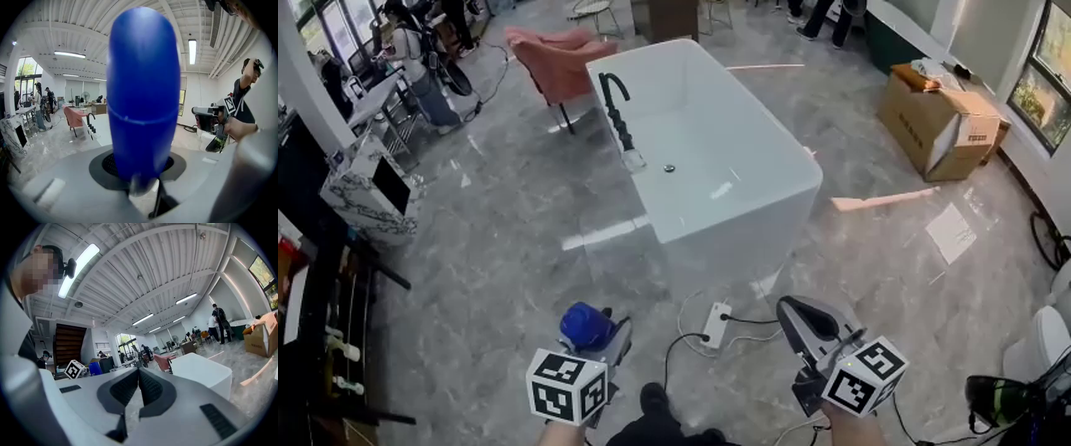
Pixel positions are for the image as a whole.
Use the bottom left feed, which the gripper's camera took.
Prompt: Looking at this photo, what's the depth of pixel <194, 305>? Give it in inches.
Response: 163.5

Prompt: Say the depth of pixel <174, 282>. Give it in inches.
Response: 69.5

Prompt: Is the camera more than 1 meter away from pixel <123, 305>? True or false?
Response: True

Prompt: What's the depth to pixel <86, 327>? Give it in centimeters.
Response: 225.0

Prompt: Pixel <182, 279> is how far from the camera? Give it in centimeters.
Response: 165.8

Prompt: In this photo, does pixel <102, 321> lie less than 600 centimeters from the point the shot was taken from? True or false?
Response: True

